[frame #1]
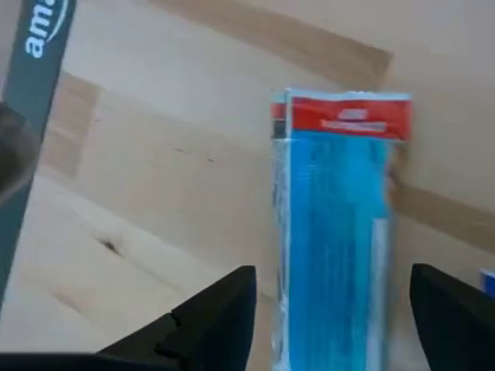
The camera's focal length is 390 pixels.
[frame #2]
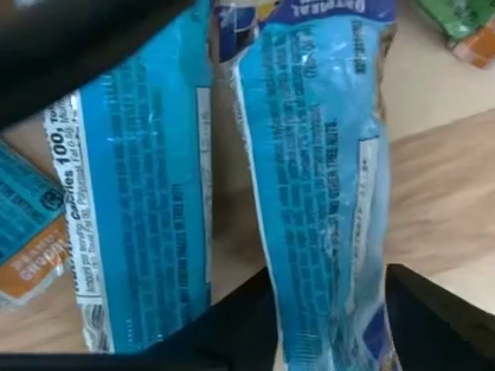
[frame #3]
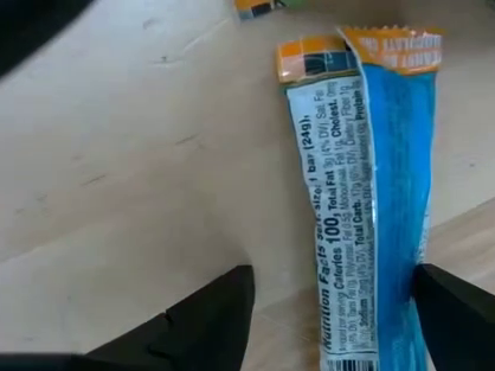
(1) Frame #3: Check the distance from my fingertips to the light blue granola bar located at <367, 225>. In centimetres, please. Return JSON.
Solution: {"answer_cm": 2.5}
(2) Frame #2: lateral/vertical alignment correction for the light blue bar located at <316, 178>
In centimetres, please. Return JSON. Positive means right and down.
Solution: {"right_cm": -0.7, "down_cm": -3.6}
